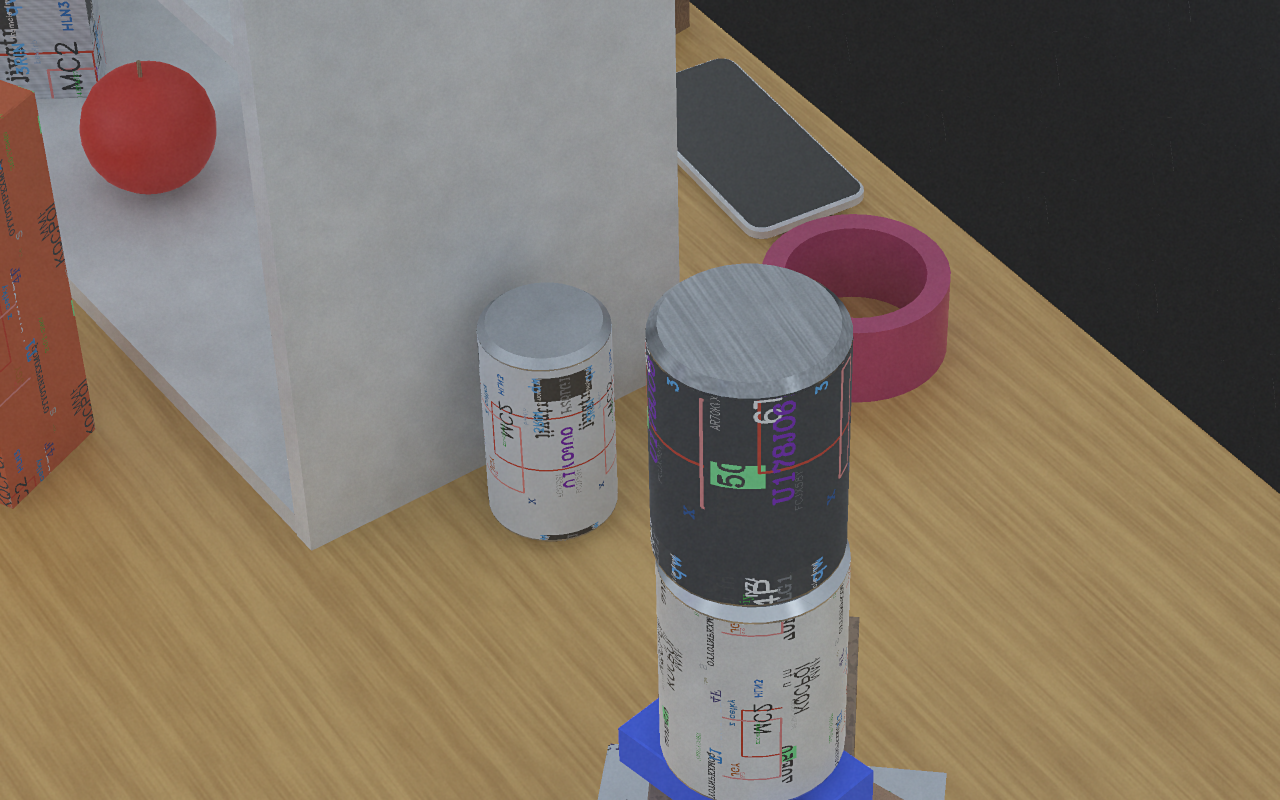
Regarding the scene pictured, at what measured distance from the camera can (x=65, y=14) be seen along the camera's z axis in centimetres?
183.3

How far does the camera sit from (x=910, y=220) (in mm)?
1790

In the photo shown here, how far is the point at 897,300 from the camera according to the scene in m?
1.729

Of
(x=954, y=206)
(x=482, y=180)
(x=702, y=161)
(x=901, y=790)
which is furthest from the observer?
(x=954, y=206)

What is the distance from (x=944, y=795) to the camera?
1.419 metres

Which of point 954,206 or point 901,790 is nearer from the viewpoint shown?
point 901,790

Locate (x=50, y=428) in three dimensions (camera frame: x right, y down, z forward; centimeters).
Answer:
(-30.5, 1.5, 163.1)

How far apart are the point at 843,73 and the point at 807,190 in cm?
60.6

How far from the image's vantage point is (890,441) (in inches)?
64.96

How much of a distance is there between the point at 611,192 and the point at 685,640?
446 millimetres

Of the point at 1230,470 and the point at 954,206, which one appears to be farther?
the point at 954,206

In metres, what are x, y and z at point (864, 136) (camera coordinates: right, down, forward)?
(0.171, -0.200, 2.398)

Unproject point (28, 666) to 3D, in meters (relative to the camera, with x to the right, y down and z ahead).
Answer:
(-0.298, 0.130, 1.540)

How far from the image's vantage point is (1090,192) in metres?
2.162

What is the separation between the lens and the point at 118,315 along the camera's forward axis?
5.641 ft

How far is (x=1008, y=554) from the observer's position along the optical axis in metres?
1.584

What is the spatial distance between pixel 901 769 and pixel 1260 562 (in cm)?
25.5

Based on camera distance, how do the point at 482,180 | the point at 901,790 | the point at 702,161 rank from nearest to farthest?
the point at 901,790, the point at 482,180, the point at 702,161

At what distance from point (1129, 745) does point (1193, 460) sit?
0.675 ft

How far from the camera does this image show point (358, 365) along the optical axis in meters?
1.545

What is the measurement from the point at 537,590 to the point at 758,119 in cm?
40.0

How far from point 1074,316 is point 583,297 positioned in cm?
76.6
